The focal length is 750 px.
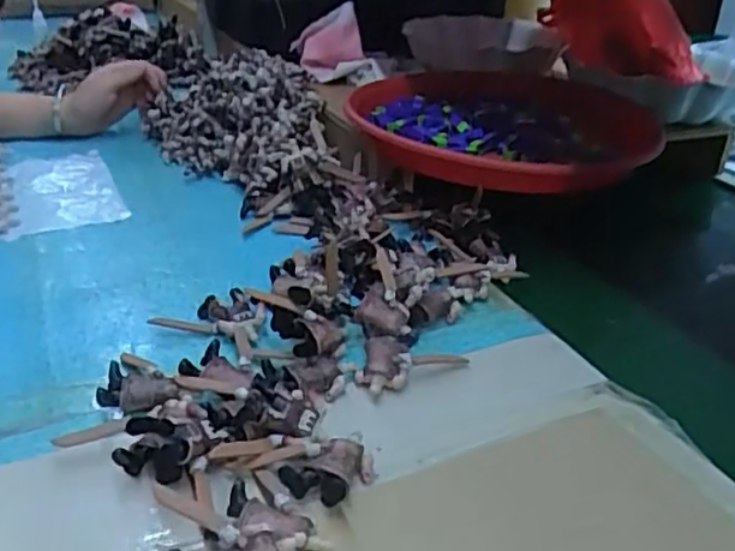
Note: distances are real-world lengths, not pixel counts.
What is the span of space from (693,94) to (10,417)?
2.226ft

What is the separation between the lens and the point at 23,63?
1.18 m

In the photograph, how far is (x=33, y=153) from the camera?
84.9 centimetres

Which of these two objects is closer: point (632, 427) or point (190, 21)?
point (632, 427)

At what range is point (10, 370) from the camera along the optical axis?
0.50 metres

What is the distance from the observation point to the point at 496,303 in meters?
0.58

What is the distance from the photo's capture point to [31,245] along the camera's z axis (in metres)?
0.66

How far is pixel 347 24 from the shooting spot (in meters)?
0.84

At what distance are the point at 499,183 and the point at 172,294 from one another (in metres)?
0.27

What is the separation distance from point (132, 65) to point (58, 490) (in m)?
0.60

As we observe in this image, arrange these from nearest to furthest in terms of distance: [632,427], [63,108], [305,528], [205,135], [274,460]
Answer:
[305,528] < [274,460] < [632,427] < [205,135] < [63,108]

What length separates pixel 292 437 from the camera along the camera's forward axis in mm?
426

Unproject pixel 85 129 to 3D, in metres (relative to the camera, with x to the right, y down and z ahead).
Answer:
(-0.339, -0.176, 0.903)

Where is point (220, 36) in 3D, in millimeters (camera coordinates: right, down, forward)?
(-237, -385, 1208)

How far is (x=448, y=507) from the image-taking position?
1.319ft

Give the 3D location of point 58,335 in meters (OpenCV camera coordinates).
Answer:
(-0.225, 0.044, 0.545)

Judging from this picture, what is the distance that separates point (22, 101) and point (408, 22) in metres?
0.48

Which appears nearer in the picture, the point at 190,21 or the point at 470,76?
the point at 470,76

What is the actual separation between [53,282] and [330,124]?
328mm

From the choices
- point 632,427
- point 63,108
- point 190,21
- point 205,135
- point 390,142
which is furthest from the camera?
point 190,21

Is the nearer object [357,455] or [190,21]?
[357,455]

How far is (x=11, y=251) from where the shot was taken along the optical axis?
0.65 metres

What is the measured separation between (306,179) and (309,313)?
0.694 feet
